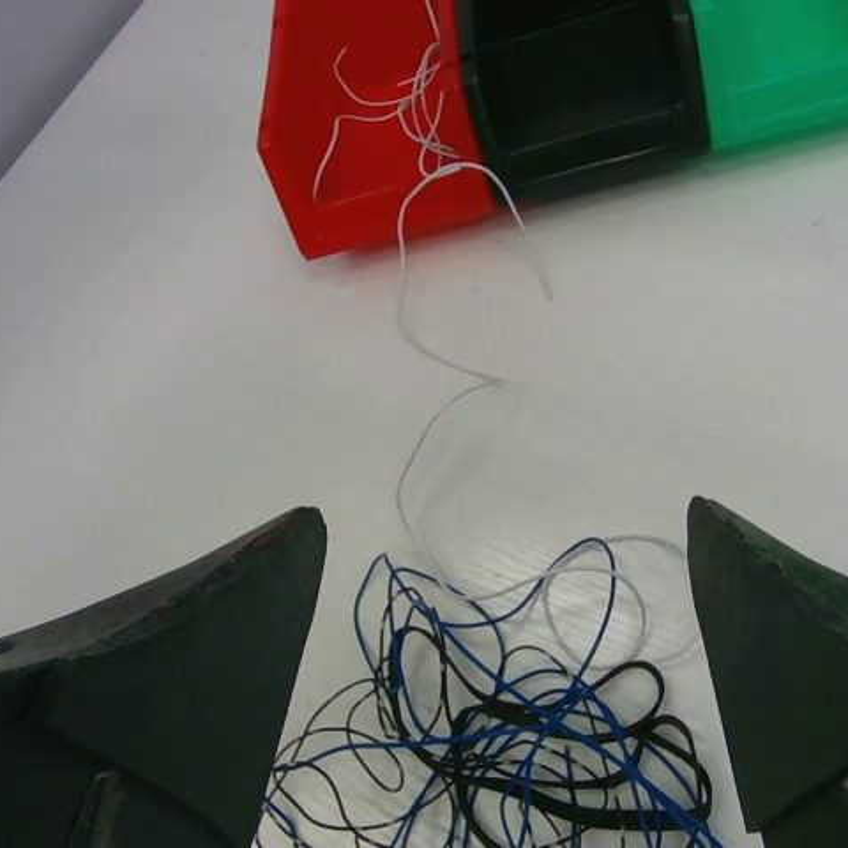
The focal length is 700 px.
> With the square black plastic bin @ (x=585, y=96) as the goal, is the required motion of the green bin @ (x=762, y=39) to the left or to the right in the image?
left
> Would a 0.2 meters advance along the gripper axis leave the fingertips short of the level of the square black plastic bin @ (x=585, y=96)?
yes
